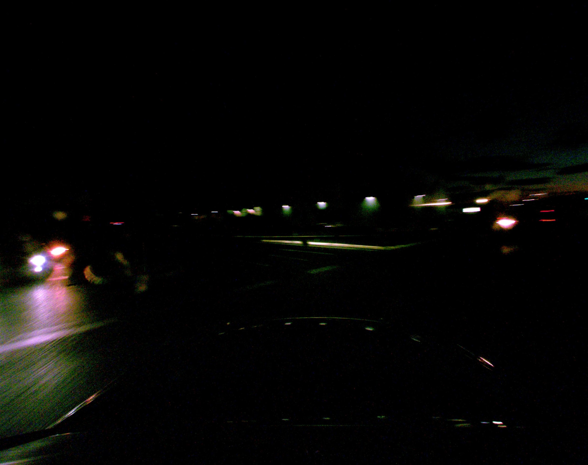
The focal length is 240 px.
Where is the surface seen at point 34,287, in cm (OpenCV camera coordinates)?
(-838, 176, 852)

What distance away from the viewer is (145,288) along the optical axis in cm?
722

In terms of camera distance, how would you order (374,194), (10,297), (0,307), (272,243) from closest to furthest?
(0,307) → (10,297) → (272,243) → (374,194)

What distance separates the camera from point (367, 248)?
1347cm

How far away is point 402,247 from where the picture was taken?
13.4 metres

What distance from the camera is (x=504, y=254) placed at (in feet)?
29.8

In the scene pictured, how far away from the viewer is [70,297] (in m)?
6.75

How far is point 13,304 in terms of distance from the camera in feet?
21.2

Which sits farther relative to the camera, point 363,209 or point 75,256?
point 363,209

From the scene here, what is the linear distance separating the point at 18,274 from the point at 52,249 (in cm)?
189

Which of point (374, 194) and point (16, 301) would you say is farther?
point (374, 194)

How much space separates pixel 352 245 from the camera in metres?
14.5

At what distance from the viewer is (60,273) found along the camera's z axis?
11419 millimetres

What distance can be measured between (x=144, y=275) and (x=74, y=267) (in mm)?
7868

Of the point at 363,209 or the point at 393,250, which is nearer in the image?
the point at 393,250

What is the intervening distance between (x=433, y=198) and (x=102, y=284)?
192 feet

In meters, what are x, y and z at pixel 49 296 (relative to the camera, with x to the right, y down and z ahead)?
(-6.60, 1.71, 7.12)

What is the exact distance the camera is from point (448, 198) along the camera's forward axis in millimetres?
62387

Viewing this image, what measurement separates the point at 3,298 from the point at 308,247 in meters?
12.1

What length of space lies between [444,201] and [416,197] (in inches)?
943

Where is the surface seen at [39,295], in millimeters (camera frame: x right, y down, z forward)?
(-7158, 1746, 7409)

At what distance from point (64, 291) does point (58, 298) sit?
0.94 m

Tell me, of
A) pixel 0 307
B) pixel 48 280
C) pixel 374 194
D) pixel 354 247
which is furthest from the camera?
pixel 374 194
